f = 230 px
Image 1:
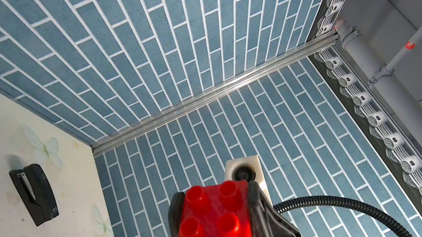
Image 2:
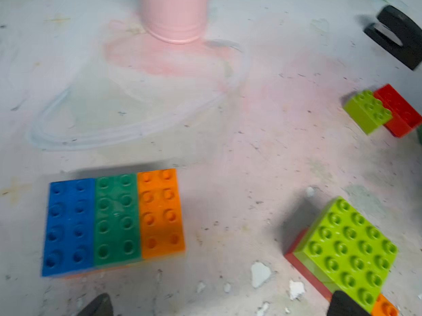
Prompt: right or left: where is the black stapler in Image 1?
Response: Left.

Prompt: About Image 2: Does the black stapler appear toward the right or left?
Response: Right.

